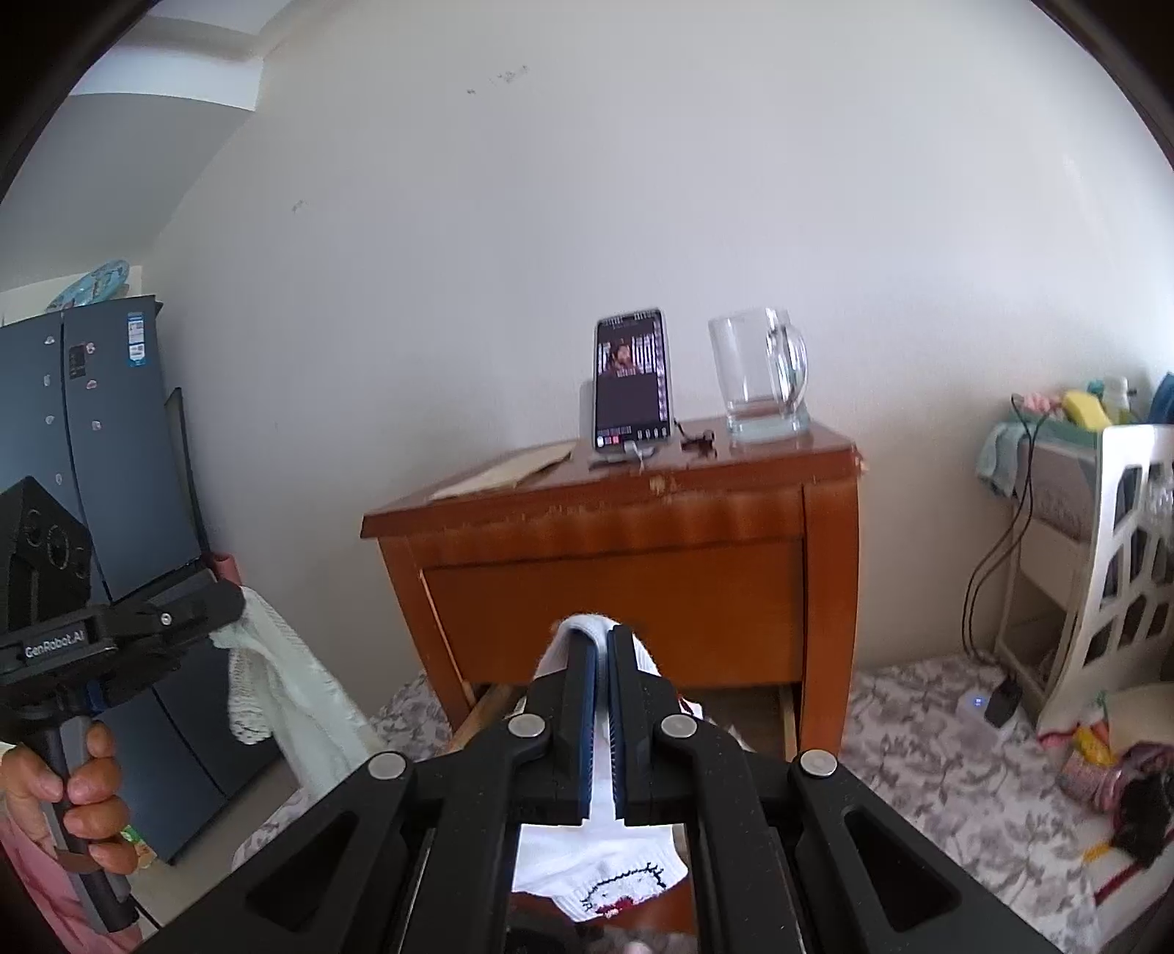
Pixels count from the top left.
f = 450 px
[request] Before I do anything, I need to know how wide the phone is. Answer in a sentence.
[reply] To grasp the phone, the gripper must open about 0.075 meters.
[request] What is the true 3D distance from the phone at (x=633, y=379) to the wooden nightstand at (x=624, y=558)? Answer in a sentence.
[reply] A string stretched from the phone to the wooden nightstand would measure 0.173 meters.
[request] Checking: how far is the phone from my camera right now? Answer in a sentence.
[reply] From where the picture was taken, the phone is about 0.422 meters away.
